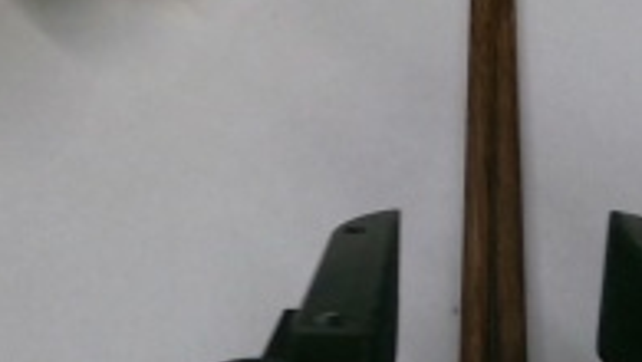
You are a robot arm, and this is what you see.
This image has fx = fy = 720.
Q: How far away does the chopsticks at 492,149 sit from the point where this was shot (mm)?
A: 153
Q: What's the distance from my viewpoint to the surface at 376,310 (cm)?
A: 7.8
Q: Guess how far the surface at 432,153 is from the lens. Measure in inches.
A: 6.2
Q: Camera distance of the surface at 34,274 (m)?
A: 0.159
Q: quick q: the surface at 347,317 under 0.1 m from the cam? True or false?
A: True
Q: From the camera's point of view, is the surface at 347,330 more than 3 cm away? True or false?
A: True
